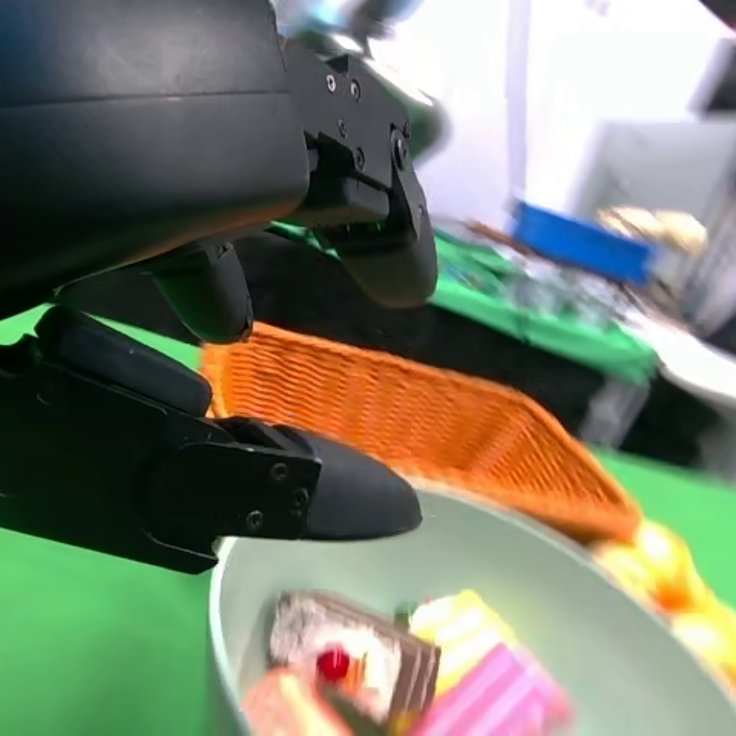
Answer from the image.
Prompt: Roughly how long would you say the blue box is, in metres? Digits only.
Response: 0.242

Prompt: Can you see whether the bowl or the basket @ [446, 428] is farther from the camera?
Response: basket

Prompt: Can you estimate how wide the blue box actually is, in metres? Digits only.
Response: 0.080

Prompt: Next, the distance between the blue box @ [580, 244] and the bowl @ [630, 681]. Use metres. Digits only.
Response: 0.957

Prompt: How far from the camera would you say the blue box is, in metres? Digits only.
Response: 1.076

